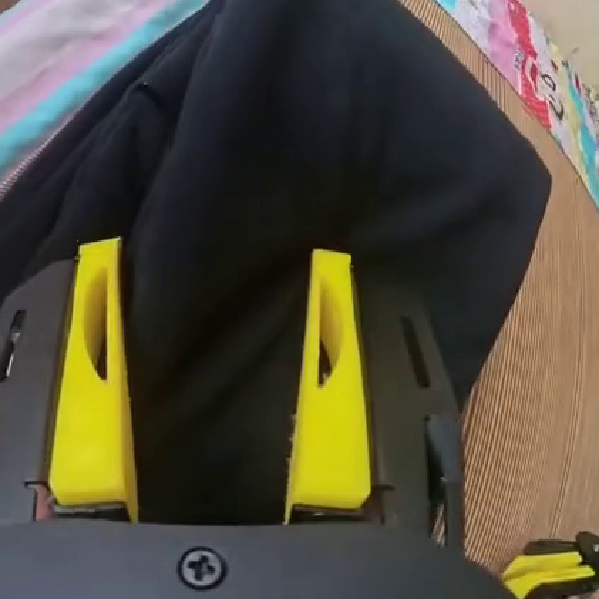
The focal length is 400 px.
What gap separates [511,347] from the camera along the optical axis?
1.689 feet

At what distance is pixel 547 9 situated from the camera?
46.23 inches

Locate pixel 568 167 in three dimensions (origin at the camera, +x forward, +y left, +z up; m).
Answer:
(0.864, -0.687, 0.302)

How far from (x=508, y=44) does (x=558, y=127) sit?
25.3 cm

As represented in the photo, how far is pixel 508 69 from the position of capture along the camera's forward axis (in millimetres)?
805

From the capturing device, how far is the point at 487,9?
89.0 centimetres

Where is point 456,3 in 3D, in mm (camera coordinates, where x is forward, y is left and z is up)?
(752, -400, 664)

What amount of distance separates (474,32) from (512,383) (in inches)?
29.49

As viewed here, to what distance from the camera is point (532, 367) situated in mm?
545

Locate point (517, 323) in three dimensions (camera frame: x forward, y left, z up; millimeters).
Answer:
(535, -309, -39)

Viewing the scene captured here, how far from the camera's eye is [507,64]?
2.657ft

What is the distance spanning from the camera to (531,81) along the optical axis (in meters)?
0.886

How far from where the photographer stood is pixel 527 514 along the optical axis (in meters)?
0.496

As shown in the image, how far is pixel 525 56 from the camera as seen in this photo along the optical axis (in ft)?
3.087
